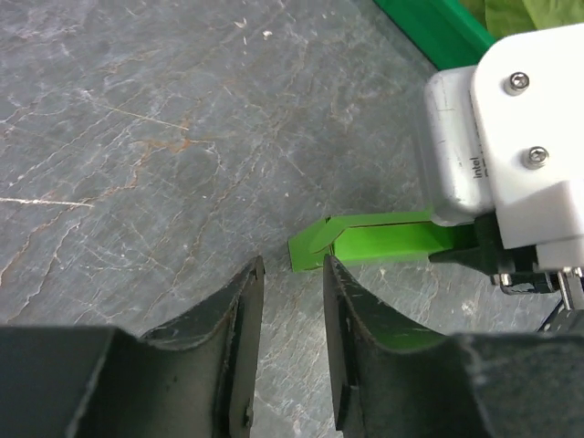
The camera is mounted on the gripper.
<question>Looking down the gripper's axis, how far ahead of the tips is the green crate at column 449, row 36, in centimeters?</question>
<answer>25.4</answer>
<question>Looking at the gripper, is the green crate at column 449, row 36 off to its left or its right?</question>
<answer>right</answer>
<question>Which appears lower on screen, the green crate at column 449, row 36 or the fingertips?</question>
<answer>the fingertips</answer>
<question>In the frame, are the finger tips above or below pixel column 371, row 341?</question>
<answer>above</answer>
